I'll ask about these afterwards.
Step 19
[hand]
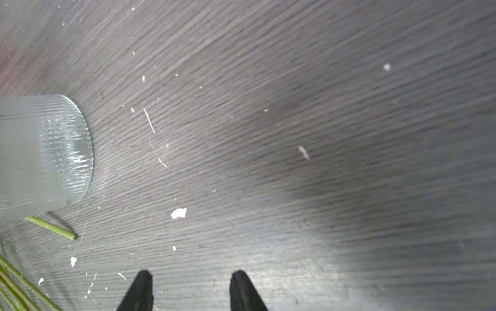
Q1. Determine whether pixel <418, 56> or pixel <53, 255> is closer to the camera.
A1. It's pixel <418, 56>.

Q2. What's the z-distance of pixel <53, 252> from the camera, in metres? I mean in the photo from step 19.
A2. About 0.227 meters.

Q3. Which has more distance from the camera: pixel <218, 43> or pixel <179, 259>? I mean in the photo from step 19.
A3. Pixel <179, 259>, I'd say.

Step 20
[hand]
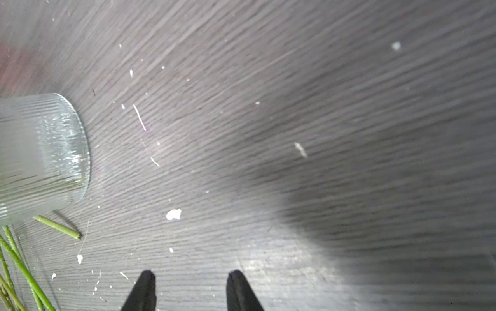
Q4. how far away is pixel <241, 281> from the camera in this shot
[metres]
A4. Approximately 0.091 meters.

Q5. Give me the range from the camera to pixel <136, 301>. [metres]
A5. It's about 0.076 meters away.

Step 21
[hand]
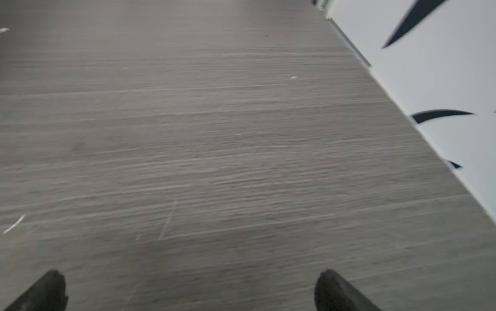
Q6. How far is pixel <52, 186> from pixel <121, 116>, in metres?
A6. They're about 0.074 meters apart.

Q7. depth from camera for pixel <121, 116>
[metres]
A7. About 0.203 meters from the camera.

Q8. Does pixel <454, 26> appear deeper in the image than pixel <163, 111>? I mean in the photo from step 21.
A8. yes

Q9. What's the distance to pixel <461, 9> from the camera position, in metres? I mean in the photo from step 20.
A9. Its depth is about 0.078 meters.

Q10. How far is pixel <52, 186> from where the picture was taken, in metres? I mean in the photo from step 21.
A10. I'd estimate 0.155 meters.

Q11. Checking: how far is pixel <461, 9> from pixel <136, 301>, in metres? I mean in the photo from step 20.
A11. That's roughly 0.116 meters.

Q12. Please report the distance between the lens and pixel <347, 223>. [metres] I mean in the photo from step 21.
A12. Around 0.206 meters.

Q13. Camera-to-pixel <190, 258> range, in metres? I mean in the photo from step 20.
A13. The depth is 0.147 meters.

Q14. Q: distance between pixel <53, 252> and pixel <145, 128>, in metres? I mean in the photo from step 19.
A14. The distance is about 0.175 meters.

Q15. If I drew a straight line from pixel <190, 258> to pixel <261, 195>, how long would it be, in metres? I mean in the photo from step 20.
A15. Straight line: 0.061 meters.

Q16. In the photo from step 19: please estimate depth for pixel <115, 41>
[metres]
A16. I'd estimate 0.152 meters.

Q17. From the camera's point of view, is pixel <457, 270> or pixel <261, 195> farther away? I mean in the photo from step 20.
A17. Pixel <261, 195> sits farther back.

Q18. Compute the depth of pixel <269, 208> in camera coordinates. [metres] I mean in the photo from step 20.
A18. Looks like 0.117 meters.

